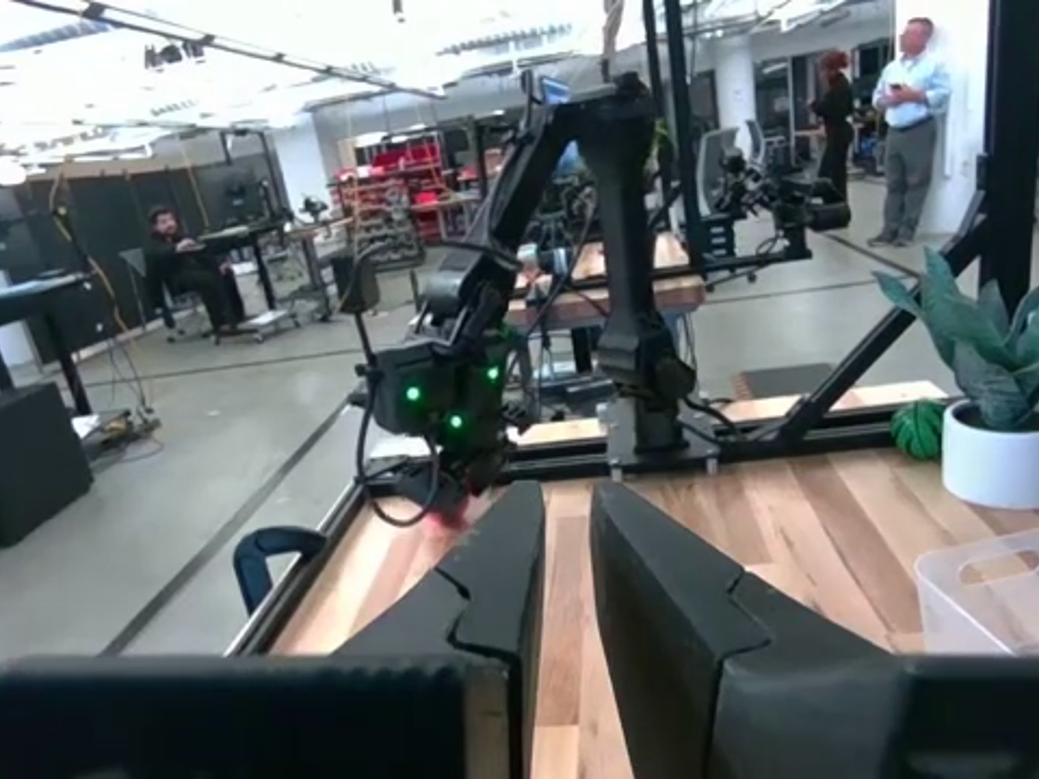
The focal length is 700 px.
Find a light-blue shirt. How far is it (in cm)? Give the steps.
Location: (914, 72)
Edge pixels: (901, 59), (923, 120)
Size in the image = sqrt((923 - 901)**2 + (120 - 59)**2) = 65 px
Real size ~ 38.2 cm
Distance from the camera = focal length * real size / size in the image = 700 * 38.2 / 65 = 411.4 cm
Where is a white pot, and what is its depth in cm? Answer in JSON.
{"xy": [1007, 468], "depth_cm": 59.6}
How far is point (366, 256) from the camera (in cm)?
496.3
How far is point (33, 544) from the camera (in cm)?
289.4
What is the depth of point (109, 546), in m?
2.763
